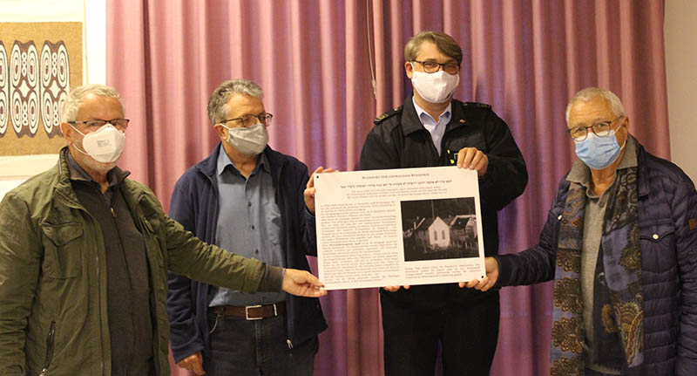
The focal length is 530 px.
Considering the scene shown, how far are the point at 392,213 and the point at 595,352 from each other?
40.7 inches

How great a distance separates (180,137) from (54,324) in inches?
57.3

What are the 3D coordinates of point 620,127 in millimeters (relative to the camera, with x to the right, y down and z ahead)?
(1156, -255, 2250)

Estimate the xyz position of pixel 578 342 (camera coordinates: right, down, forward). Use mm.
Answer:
(986, 662, 2275)

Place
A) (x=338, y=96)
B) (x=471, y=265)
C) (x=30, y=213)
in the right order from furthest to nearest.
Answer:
(x=338, y=96)
(x=471, y=265)
(x=30, y=213)

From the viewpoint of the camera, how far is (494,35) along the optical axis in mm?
3055

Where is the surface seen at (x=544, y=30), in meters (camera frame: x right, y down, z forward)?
(1.13, -0.90, 3.04)

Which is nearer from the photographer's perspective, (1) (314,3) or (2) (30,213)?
(2) (30,213)

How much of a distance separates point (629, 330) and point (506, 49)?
1647 mm

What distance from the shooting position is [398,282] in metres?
2.34

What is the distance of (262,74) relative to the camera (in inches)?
123

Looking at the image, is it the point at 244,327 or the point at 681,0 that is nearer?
the point at 244,327

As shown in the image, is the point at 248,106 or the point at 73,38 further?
the point at 73,38

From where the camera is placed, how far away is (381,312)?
2.95 meters

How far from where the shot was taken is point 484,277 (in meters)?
2.34

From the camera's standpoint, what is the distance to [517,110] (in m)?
3.01

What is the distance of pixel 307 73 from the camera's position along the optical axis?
3.08 metres

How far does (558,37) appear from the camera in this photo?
3.07 meters

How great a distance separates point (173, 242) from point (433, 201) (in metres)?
1.17

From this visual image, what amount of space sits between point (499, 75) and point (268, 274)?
174 centimetres

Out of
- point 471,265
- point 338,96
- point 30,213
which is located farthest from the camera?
point 338,96

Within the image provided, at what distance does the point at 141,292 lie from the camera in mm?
2053

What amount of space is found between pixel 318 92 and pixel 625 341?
6.59 feet
